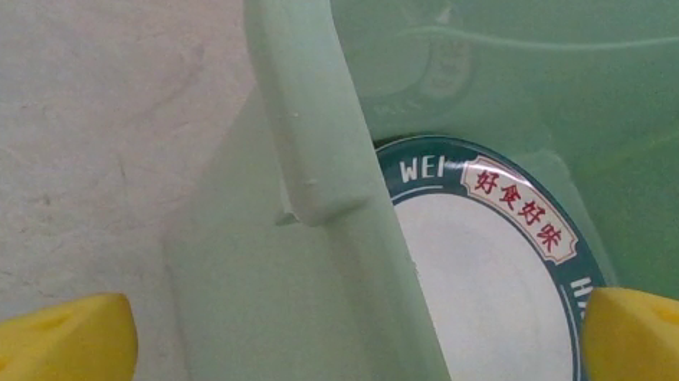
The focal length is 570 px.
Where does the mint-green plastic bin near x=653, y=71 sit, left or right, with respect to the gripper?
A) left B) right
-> B)
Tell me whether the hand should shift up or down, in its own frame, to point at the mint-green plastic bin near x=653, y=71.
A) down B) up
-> A)
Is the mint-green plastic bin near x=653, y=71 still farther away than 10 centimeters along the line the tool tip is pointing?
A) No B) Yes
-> B)
